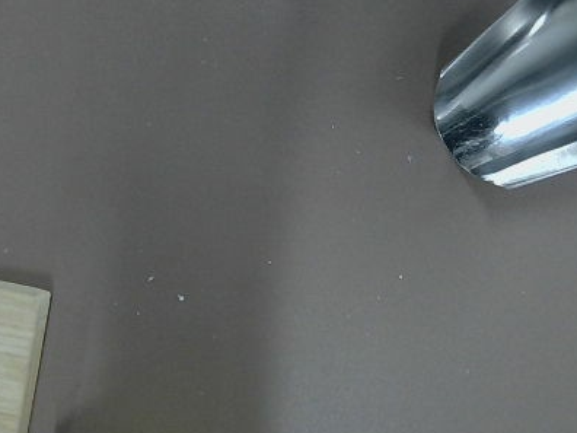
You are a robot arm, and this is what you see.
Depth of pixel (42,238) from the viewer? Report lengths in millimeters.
375 mm
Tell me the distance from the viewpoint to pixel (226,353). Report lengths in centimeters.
37.0 cm
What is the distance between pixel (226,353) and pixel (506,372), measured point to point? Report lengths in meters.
0.150 m
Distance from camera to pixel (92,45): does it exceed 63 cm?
no
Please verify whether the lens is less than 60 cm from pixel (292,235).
yes
